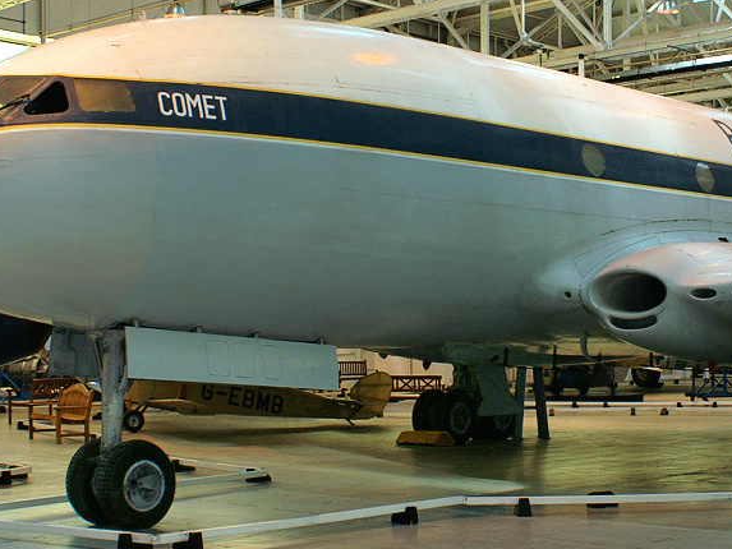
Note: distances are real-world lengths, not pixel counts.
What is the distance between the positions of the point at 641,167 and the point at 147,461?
4.73m

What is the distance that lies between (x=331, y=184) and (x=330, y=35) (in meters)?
1.36

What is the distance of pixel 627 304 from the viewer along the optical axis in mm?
8600

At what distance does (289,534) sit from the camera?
714cm

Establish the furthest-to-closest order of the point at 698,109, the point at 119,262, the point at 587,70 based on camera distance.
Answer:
the point at 587,70, the point at 698,109, the point at 119,262

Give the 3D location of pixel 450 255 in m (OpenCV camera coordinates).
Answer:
(0.60, -0.13, 7.86)

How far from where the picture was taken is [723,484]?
9.17 meters

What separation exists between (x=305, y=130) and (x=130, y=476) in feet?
7.83

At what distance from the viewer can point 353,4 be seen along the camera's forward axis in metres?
29.1

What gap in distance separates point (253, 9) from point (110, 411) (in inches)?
551

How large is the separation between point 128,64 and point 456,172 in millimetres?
2342

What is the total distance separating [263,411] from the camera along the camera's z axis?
15437mm

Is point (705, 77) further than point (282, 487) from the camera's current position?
Yes

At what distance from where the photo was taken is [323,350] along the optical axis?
7762 millimetres

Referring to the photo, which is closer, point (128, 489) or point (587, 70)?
point (128, 489)

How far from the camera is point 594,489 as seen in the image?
8962 millimetres

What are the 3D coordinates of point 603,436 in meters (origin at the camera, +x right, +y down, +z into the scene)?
(3.07, 2.09, 14.26)

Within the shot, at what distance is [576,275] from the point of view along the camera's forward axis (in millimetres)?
8602

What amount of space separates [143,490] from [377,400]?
9.54 meters

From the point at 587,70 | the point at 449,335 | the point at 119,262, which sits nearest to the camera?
the point at 119,262

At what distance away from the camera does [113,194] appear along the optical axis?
6.55m

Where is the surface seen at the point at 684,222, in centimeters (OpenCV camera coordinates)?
(276, -45, 943)
